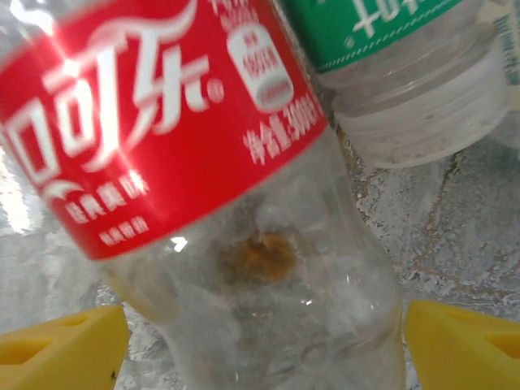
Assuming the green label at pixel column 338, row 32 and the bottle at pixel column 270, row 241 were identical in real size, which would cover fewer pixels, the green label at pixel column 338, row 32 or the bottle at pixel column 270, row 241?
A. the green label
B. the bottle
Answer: B. the bottle
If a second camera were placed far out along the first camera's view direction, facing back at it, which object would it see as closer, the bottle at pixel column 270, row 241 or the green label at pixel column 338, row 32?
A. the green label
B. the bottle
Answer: B. the bottle
